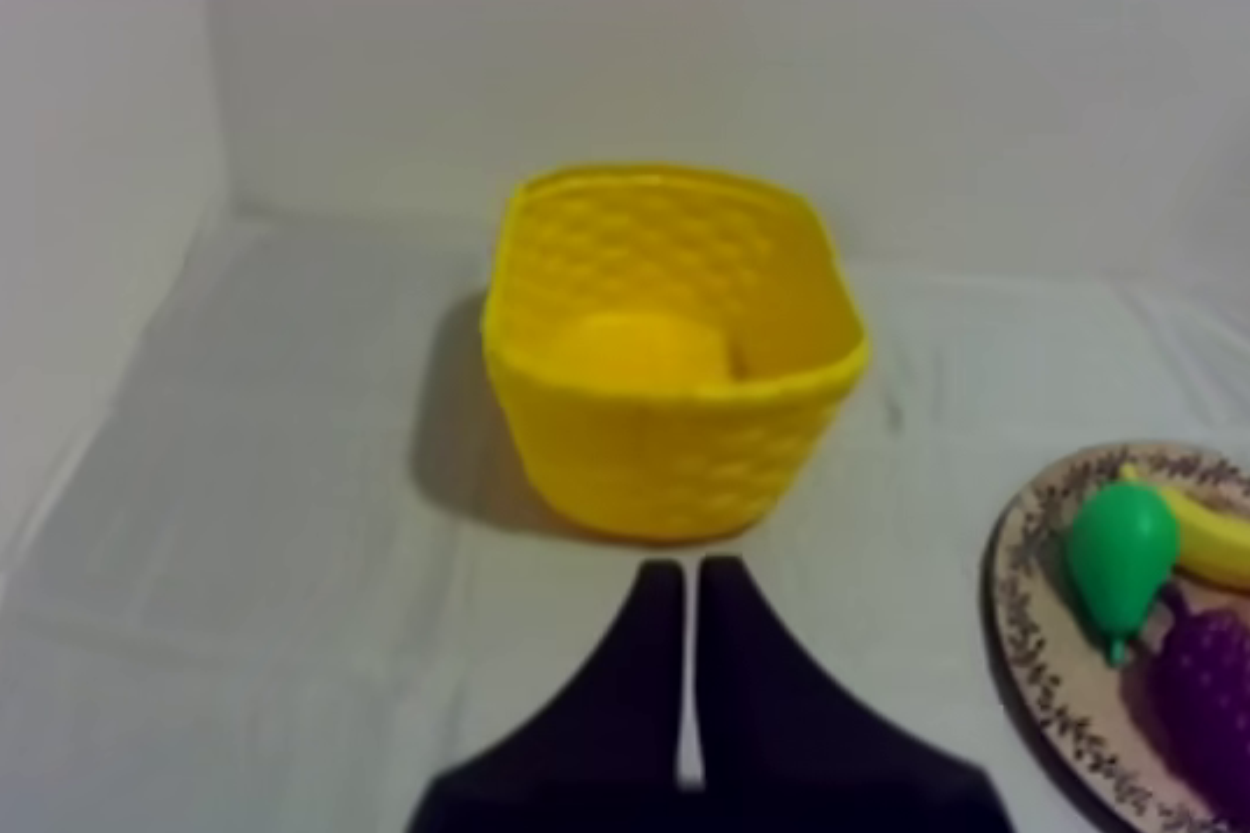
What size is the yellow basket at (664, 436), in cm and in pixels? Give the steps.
Real span ≈ 17.9 cm
Opposite edges: (482, 323), (852, 384)
Apparent span = √((852 - 482)² + (384 - 323)²) = 375 px
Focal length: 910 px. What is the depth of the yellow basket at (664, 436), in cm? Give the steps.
Depth = focal length × real span / apparent span = 910 × 17.9 / 375 = 43.4 cm
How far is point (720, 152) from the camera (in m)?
0.684
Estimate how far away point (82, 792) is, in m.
0.321
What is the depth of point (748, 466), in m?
0.438
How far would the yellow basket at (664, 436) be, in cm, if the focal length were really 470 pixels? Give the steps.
Depth = focal length × real span / apparent span = 470 × 17.9 / 375 = 22.4 cm
